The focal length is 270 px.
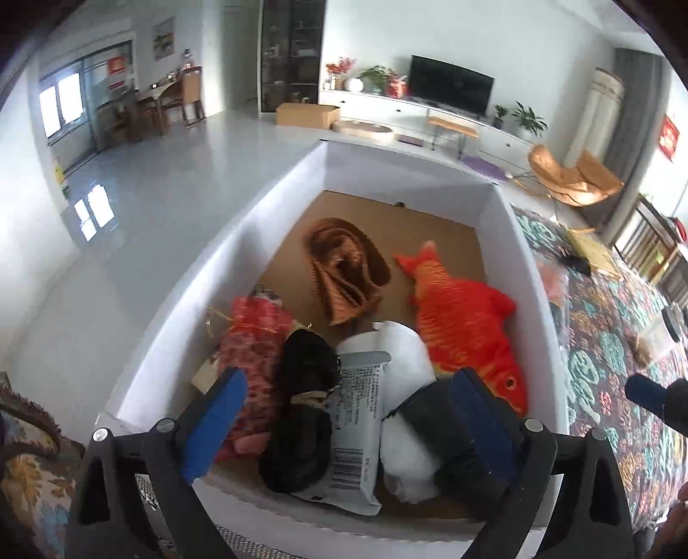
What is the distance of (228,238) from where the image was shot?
0.24 meters

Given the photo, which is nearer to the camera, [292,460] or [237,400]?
[237,400]

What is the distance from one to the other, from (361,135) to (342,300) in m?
2.51

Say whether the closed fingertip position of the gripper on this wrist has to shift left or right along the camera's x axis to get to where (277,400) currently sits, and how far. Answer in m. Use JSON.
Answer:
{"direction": "left", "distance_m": 0.050}

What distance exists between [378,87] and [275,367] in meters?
3.03

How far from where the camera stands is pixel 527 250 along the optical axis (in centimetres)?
26.0

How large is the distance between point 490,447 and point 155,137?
4418 millimetres

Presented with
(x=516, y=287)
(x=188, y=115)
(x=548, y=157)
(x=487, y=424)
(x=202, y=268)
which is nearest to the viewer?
(x=487, y=424)

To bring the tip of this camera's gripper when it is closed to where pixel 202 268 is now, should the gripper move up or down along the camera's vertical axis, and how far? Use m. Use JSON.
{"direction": "up", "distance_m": 0.058}

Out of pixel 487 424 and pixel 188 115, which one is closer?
pixel 487 424

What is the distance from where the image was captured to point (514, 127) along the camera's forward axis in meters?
1.97

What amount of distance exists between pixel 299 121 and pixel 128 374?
9.431 feet

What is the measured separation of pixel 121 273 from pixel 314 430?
1667mm

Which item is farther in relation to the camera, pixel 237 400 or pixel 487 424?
pixel 237 400

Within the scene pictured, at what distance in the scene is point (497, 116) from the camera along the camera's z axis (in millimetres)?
1969

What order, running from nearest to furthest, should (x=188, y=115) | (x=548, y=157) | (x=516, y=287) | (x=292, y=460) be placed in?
(x=292, y=460) < (x=516, y=287) < (x=548, y=157) < (x=188, y=115)

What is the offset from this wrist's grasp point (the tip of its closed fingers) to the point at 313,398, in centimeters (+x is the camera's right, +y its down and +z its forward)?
(-2.3, 3.5, 3.8)

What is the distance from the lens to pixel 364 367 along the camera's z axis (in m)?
0.19

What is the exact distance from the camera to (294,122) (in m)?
2.32

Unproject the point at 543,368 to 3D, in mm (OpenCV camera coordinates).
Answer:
(171, 64, 180)

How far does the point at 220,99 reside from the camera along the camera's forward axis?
2762mm

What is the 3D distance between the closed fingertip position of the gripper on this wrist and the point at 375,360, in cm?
7.0

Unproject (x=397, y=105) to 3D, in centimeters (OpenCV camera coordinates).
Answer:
(50.5, -193.3, 216.9)

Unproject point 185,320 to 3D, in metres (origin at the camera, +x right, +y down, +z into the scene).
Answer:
(-0.138, 0.021, 0.193)

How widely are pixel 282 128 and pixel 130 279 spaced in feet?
7.18

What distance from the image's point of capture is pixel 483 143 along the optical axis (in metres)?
2.13

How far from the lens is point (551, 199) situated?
6.358ft
